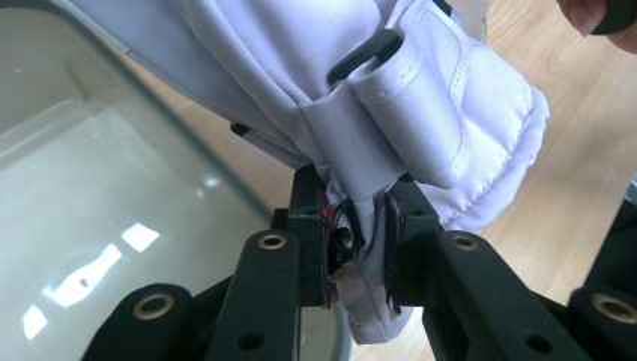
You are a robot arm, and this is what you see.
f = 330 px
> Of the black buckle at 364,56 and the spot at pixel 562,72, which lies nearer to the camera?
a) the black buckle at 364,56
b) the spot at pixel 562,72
a
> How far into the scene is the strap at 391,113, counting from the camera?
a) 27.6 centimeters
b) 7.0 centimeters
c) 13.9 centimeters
b
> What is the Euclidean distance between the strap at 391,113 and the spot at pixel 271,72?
3.1 centimeters
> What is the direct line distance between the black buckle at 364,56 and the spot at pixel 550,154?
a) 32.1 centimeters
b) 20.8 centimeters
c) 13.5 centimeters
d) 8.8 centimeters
a
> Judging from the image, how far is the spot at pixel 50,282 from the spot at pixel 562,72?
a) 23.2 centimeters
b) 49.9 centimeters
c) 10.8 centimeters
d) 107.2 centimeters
b
